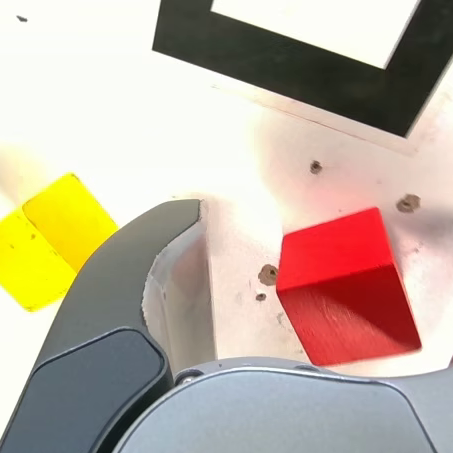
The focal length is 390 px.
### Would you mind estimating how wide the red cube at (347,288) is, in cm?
about 3.8 centimetres

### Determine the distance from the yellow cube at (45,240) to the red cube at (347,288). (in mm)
about 112 millimetres

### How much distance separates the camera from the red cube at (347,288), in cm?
about 12.8 centimetres

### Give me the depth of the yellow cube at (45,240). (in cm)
about 15.0 centimetres

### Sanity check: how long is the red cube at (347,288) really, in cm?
about 5.4 centimetres

